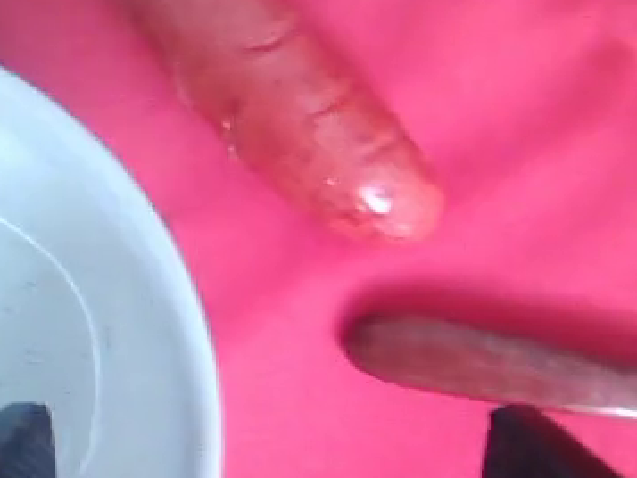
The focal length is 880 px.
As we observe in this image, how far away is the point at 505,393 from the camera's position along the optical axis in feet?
0.633

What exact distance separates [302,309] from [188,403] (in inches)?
2.17

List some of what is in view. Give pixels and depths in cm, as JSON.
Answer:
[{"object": "red cloth", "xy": [627, 43], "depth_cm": 19.8}, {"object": "sausage", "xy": [272, 61], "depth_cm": 17.1}]

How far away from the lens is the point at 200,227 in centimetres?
19.2

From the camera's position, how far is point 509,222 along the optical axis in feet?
0.646

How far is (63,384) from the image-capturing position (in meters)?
0.184

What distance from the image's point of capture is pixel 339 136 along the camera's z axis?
17.2cm

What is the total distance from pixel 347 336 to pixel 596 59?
82 millimetres

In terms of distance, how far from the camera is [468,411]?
0.197 meters

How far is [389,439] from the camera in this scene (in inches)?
7.70

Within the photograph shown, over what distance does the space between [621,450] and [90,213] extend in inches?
4.97

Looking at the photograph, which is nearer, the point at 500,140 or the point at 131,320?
the point at 131,320

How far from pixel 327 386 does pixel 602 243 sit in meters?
0.068

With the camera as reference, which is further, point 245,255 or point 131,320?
point 245,255

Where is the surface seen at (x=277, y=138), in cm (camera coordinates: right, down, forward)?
(-0.8, -2.0, 17.2)

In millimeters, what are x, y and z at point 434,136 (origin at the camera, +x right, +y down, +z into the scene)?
(26, -23, 196)

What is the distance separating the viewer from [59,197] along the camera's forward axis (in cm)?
16.0
